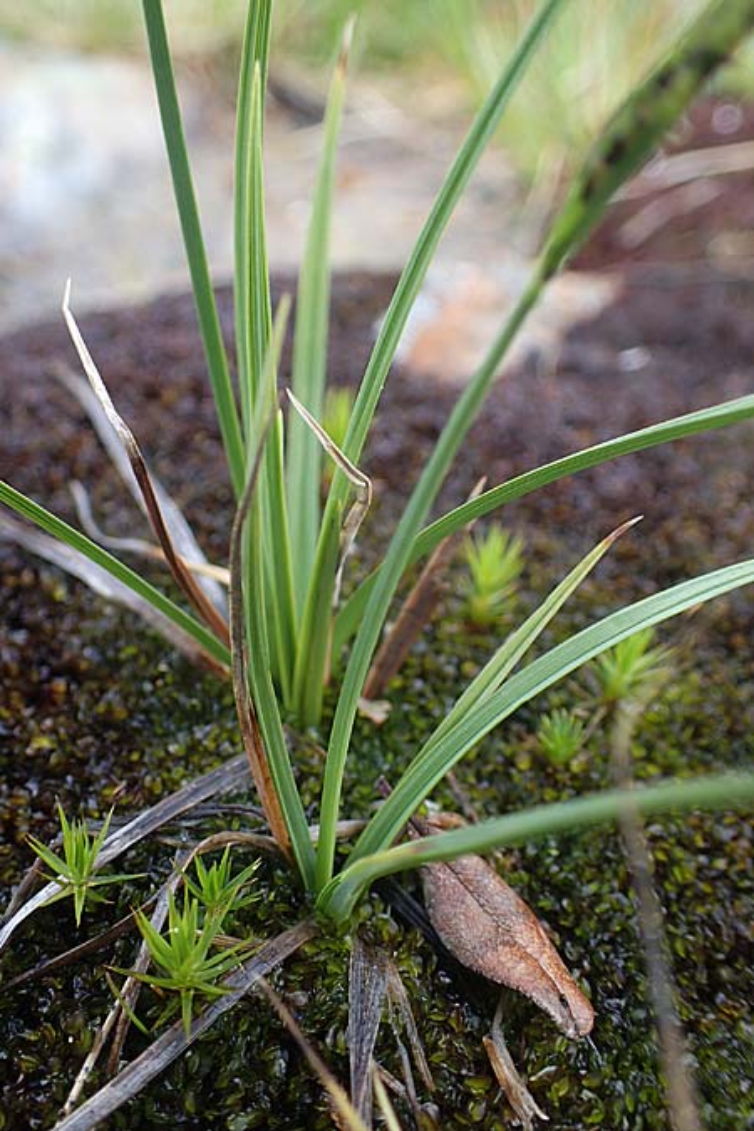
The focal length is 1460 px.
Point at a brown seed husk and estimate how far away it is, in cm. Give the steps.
Position in the image: (501, 937)
Opposite edges: (418, 821), (588, 1031)
Span in the image = sqrt((588 - 418)^2 + (1031 - 821)^2) = 270 px
Actual span ≈ 2.6 cm
Distance = focal length * actual span / span in the image = 1460 * 2.6 / 270 = 14.1 cm
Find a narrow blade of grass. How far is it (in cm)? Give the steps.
Position in the image: (262, 347)
Opposite edges: (252, 15), (287, 699)
Span in the image = sqrt((287 - 252)^2 + (699 - 15)^2) = 685 px
Actual span ≈ 6.6 cm
Distance = focal length * actual span / span in the image = 1460 * 6.6 / 685 = 14.1 cm
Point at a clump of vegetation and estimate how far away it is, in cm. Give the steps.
Position in the image: (196, 937)
Opposite edges: (158, 1022), (228, 850)
Span in the image = sqrt((228 - 158)^2 + (1022 - 850)^2) = 186 px
Actual span ≈ 1.7 cm
Distance = focal length * actual span / span in the image = 1460 * 1.7 / 186 = 13.3 cm
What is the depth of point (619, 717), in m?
0.173
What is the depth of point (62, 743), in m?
0.162
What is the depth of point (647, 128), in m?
0.098
